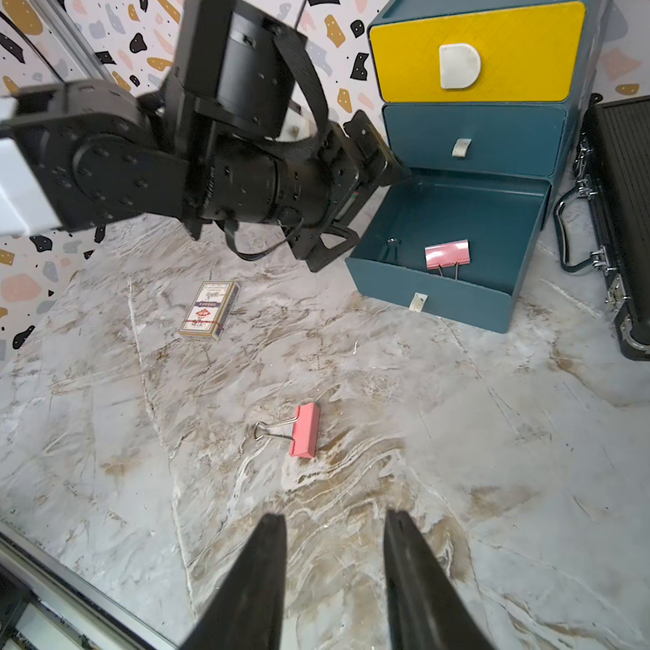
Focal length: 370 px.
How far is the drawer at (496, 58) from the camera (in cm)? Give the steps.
Actual size ≈ 17.7 cm
Endpoints: (376, 72), (578, 49)
Size in pixels = √((578 − 376)² + (72 − 49)²) = 203 px
Distance from the camera = focal length × actual size / size in pixels = 370 × 17.7 / 203 = 32.3 cm
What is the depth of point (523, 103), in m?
0.33
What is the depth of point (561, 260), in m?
0.40
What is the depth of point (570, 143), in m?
0.41
